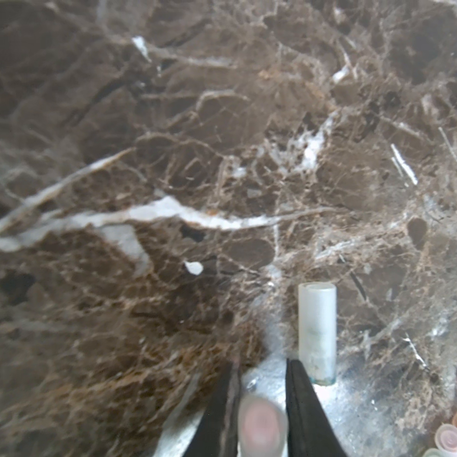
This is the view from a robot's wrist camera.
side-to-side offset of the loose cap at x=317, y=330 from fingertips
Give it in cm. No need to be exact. Roughly 2 cm to the right.
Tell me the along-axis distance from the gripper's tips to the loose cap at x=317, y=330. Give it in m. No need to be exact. Still 0.01 m.
